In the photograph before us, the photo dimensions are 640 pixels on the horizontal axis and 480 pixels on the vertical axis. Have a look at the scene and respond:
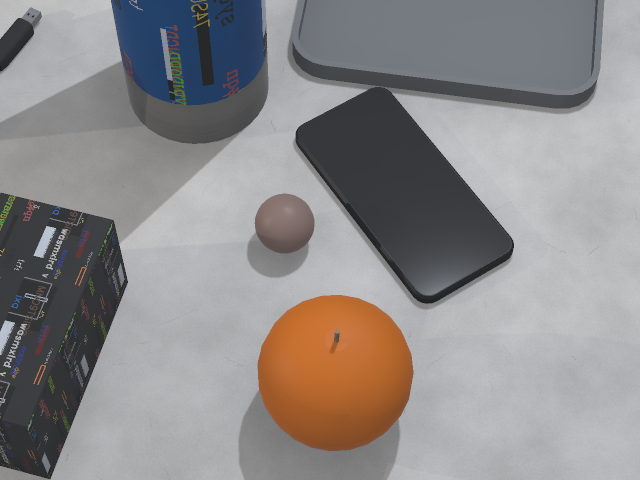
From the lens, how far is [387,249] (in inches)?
31.40

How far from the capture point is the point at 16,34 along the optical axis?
2.851 ft

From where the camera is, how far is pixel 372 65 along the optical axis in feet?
2.859

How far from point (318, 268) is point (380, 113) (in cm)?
11.1

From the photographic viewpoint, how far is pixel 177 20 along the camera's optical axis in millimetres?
743

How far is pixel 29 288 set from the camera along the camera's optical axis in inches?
28.03

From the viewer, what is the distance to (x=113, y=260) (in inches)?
29.62

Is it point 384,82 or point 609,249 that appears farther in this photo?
point 384,82

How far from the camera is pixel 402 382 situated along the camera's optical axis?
2.308 feet

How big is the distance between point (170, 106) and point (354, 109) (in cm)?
11.4

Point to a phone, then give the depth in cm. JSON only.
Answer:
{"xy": [404, 194], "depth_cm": 81.7}

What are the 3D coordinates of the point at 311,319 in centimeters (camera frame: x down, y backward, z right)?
(4.0, -70.2, -0.4)

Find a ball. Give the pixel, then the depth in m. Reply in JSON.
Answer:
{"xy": [284, 223], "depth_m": 0.778}

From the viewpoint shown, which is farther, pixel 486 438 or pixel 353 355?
pixel 486 438

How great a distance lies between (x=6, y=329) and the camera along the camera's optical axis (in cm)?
70.0

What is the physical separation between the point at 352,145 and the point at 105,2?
0.198 meters

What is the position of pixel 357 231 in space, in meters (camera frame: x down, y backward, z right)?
(-0.005, -0.813, 0.022)

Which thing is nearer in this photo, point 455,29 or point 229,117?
point 229,117

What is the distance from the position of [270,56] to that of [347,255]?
6.03 inches
